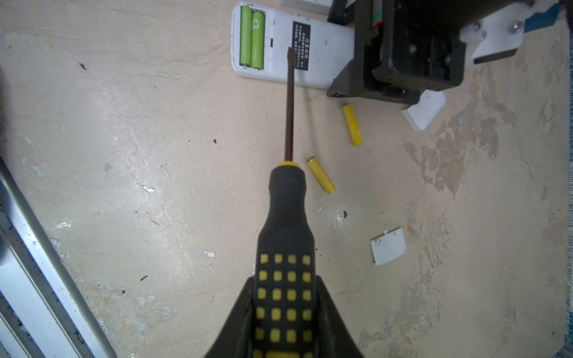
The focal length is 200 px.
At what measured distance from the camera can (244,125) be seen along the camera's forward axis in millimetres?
196

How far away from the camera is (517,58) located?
0.940 feet

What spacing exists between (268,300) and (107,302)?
206 millimetres

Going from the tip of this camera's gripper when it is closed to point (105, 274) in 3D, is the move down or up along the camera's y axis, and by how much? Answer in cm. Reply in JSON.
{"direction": "down", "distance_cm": 3.1}

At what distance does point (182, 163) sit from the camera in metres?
0.186

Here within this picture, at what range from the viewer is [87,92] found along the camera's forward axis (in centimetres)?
16.0

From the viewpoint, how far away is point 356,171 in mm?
237

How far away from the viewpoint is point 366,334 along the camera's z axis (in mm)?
275

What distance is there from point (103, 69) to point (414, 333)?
47.5 cm

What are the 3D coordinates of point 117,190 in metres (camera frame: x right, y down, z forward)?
(-0.143, 0.012, 0.174)

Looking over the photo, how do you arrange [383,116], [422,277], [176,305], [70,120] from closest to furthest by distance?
1. [70,120]
2. [176,305]
3. [383,116]
4. [422,277]

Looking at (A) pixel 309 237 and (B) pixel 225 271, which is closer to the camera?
(A) pixel 309 237

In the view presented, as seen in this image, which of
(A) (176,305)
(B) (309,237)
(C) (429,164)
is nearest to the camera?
(B) (309,237)

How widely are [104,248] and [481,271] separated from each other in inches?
20.09

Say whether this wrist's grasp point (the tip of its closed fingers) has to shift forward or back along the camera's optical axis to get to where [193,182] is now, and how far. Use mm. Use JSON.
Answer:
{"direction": "forward", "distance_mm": 96}

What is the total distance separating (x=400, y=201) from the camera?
0.261 meters

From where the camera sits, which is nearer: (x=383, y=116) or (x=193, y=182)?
(x=193, y=182)

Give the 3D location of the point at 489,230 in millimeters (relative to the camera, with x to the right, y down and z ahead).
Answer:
(326, 80, 319)

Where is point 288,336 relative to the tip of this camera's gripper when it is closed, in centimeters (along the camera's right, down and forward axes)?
(0.3, -0.5, -3.3)

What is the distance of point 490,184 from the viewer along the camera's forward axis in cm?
30.5

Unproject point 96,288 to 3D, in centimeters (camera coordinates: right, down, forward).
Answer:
(-16.7, 9.3, 17.9)

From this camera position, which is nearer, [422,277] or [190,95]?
[190,95]

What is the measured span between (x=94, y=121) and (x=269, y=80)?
0.150m

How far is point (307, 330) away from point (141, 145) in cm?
18.6

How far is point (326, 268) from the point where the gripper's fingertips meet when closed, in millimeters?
167

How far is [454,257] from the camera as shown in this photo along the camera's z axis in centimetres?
30.4

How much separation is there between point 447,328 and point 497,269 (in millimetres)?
127
